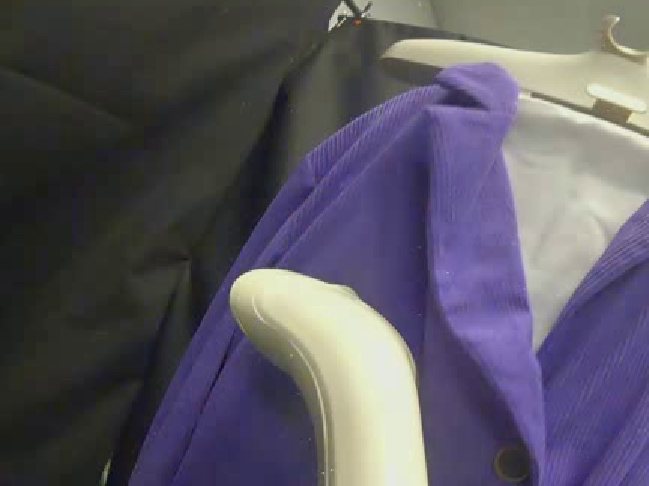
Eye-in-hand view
**Question:** I want the one farther from the camera, the spot at pixel 296,36 or the spot at pixel 422,110.
**Answer:** the spot at pixel 296,36

**Question:** What's the z-distance of the purple jacket at 631,420 from the camera (centimetres)?
**Answer:** 21.0 centimeters

**Question:** Seen from the camera, which is farther off, the spot at pixel 299,120 or the spot at pixel 35,461?
**Answer:** the spot at pixel 299,120

**Question:** Tell me how far it is between the purple jacket at 631,420 and the spot at pixel 296,36. [centimetres]
**Answer:** 122.1 centimeters

**Question:** For this photo, is the spot at pixel 113,144 or the spot at pixel 577,329 closer to the camera?
**Answer:** the spot at pixel 577,329

**Question:** How far is the spot at pixel 35,461 from the spot at pixel 299,120 (centimetres)?
**Answer:** 96.6 centimeters

**Question:** how far is it the spot at pixel 425,252 to the spot at pixel 577,329
[centimetres]
**Answer:** 10.1 centimeters

**Question:** The spot at pixel 425,252 — depth (centimetres)?
**Answer:** 28.1 centimeters

